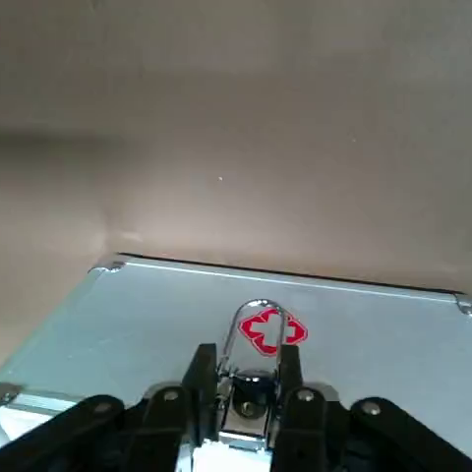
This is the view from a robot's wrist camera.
please estimate depth for the red cross near (296,331)
Measure in centimeters. No need to be exact.
Answer: ~19 cm
So is the red cross near (296,331) left of the fingers, or right of them?
Answer: right
